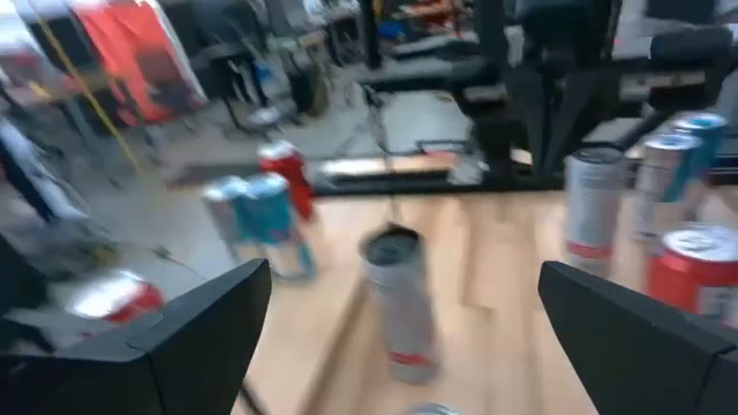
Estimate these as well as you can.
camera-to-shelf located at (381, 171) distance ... 32.1in
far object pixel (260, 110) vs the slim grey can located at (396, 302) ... pixel (260, 110)
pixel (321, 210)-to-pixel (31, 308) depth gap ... 56.2in
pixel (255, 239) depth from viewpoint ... 18.1in
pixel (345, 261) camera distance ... 20.0in
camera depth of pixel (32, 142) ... 109.7in
